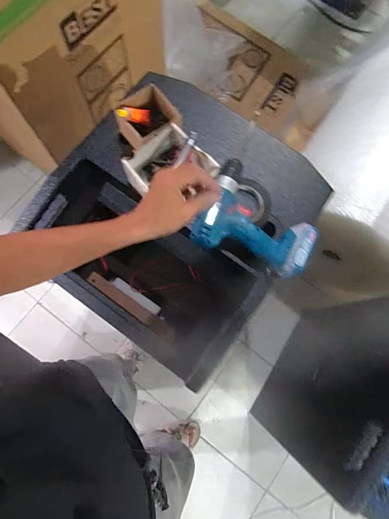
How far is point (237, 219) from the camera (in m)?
0.559
